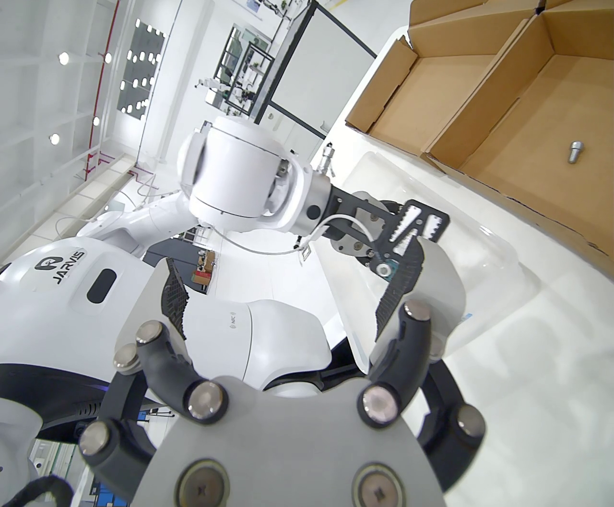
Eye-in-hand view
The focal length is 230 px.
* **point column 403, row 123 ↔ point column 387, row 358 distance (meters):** 0.55
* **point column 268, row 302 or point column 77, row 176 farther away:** point column 77, row 176
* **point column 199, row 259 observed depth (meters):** 4.34
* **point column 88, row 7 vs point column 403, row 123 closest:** point column 403, row 123
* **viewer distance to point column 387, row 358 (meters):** 0.07
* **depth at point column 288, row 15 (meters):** 4.76
